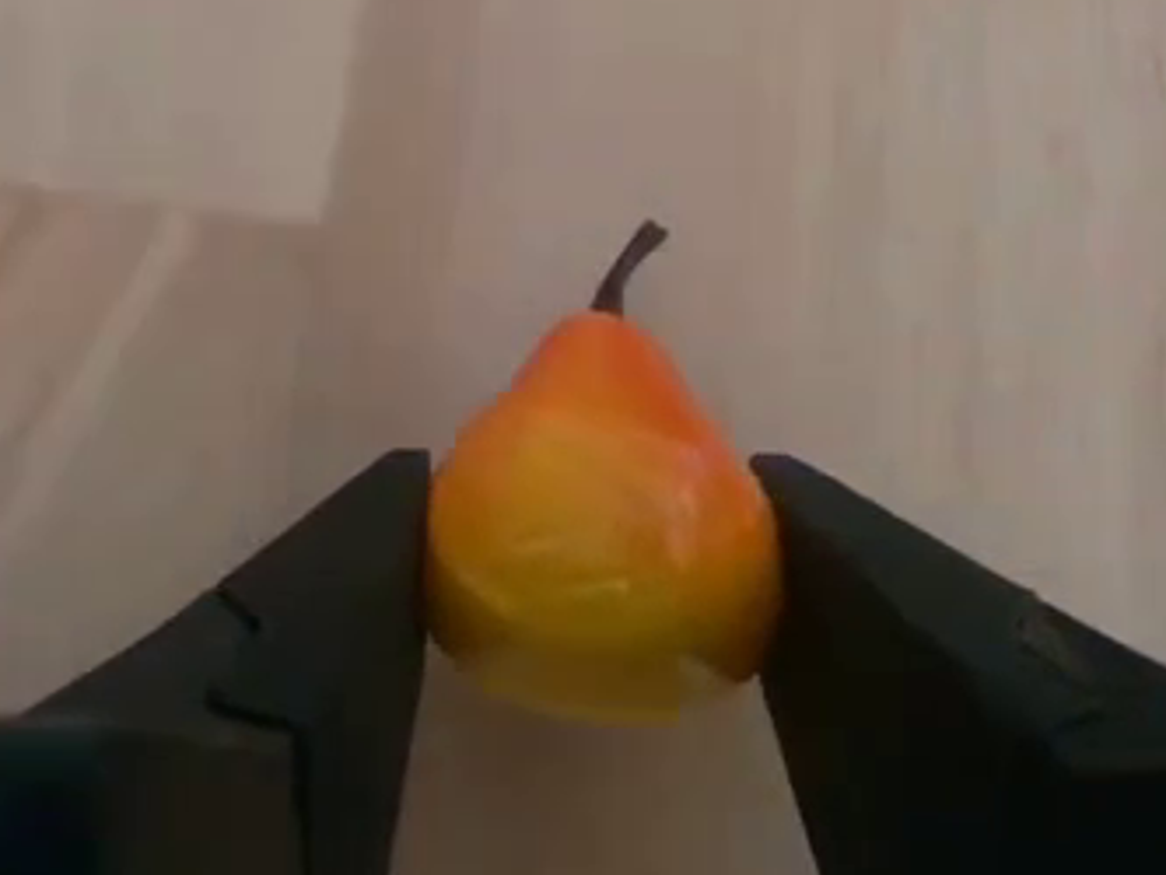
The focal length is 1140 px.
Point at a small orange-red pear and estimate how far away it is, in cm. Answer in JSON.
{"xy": [600, 523], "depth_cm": 9.1}
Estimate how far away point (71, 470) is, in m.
0.120
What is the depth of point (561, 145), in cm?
13.4
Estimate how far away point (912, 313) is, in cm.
13.0
